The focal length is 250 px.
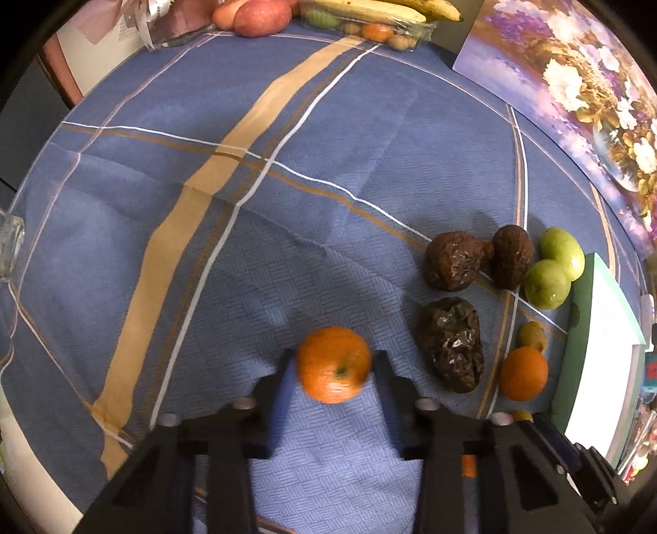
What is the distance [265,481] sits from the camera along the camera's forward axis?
108 millimetres

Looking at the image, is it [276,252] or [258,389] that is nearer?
[258,389]

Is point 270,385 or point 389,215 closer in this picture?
point 270,385

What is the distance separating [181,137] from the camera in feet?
0.473

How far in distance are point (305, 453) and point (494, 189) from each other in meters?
0.230

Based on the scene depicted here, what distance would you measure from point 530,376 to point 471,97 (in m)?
0.287

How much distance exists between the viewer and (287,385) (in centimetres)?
9.5

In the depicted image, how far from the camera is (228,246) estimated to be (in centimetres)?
13.2

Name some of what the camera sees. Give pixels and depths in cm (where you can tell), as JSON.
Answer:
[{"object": "flower painting", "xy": [575, 82]}, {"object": "glass", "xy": [10, 251]}, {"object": "orange tangerine", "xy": [334, 364], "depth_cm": 10.1}]

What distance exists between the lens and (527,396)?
0.111m

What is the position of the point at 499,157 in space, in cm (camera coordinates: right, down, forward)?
(15.5, -12.1, 17.3)

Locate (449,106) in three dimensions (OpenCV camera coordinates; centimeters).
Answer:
(11.5, -17.9, 18.0)

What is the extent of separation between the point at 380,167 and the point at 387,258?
0.214 ft

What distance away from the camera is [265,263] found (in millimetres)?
132

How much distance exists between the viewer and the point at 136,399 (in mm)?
108

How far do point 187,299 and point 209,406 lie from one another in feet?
0.197

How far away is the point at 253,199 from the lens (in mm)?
139

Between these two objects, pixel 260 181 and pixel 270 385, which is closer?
pixel 270 385
